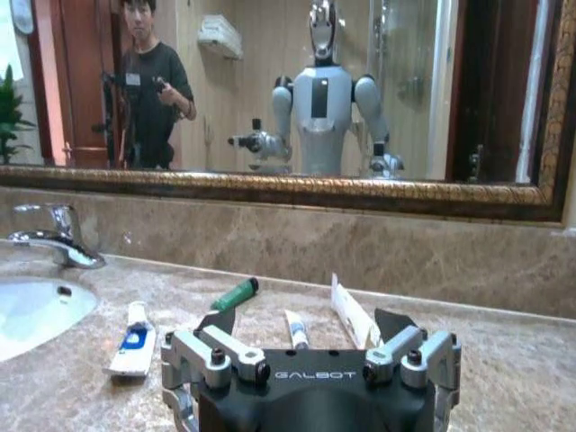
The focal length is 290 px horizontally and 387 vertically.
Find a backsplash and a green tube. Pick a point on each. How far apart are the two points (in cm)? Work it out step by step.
Backsplash: at (513, 267), depth ≈ 51.9 cm
Green tube: at (247, 290), depth ≈ 58.2 cm
Difference in the image plane ≈ 48.7 cm
Depth difference = 58.2 - 51.9 = 6.3 cm
Straight-line distance = √(difference in the image plane² + depth difference²) = √(48.7² + 6.3²) = 49.1 cm
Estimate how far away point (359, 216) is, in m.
0.596
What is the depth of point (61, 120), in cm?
238.1
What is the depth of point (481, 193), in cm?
51.8
